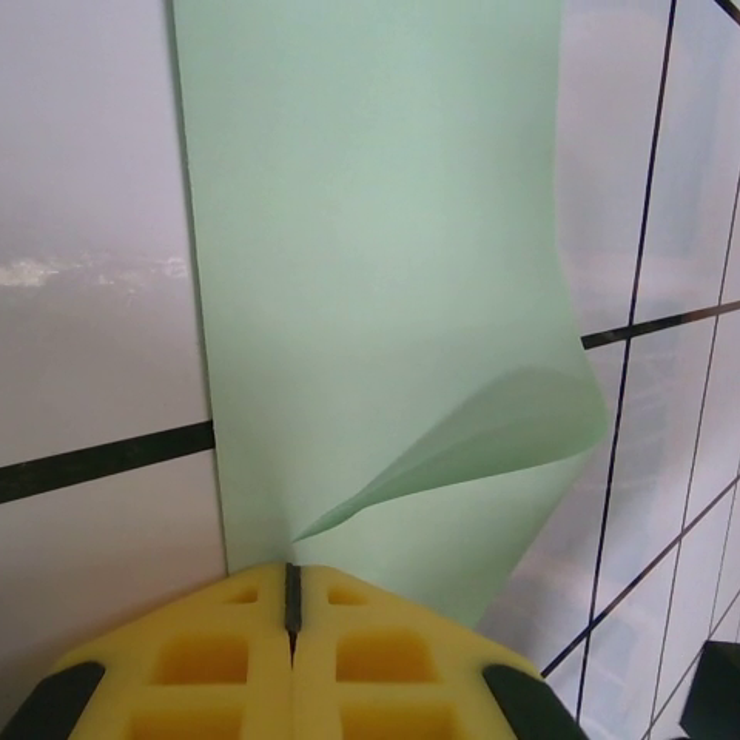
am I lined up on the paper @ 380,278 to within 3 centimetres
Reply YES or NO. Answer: NO
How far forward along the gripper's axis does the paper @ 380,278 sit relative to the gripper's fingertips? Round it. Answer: 3 centimetres
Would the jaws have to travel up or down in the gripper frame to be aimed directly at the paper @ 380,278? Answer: up
